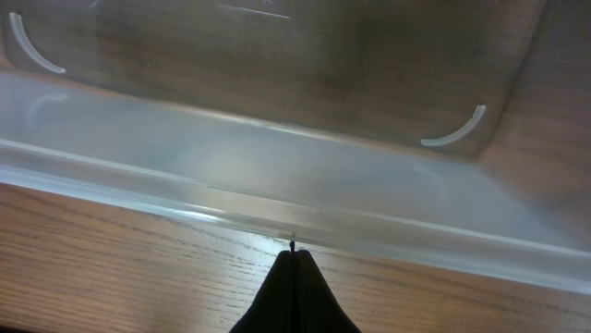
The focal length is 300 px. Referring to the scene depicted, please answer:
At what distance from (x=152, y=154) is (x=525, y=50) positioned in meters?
0.220

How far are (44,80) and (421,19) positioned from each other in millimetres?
221

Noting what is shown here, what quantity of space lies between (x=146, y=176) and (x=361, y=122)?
0.136 meters

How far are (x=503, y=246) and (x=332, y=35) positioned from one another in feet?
0.520

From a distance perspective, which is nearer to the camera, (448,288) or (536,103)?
(536,103)

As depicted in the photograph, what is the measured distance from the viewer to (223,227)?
20.0 cm

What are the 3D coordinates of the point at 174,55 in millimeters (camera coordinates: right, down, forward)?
(-67, -63, 171)

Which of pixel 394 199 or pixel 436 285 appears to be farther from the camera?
pixel 436 285

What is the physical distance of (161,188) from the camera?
0.610 ft

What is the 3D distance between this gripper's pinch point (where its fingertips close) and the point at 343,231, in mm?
92

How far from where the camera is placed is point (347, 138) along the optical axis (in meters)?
0.179

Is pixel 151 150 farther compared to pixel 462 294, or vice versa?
pixel 462 294

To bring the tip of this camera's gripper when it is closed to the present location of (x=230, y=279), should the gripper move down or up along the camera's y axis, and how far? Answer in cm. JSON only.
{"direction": "down", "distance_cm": 4.7}

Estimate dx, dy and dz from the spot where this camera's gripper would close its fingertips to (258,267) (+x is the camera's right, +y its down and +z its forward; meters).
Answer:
(-0.024, 0.037, 0.114)

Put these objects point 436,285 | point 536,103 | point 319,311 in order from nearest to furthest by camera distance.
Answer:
point 319,311
point 536,103
point 436,285

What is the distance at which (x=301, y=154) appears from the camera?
0.587ft

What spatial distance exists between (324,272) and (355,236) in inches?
1.69

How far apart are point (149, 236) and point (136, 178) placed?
46mm

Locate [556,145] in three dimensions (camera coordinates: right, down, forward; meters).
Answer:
(0.154, -0.011, 0.173)

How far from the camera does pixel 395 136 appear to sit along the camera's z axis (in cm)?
17.7

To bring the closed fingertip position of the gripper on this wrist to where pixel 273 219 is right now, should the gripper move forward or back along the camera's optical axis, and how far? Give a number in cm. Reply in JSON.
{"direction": "forward", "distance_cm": 9.1}

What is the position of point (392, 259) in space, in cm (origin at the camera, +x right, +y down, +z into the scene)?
(6.7, 6.3, 20.1)

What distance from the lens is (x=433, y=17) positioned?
0.517 ft

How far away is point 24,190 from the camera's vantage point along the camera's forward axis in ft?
0.660

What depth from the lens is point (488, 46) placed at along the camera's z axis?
0.160m

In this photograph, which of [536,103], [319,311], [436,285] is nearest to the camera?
[319,311]

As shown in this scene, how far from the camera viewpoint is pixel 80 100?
18.0 centimetres
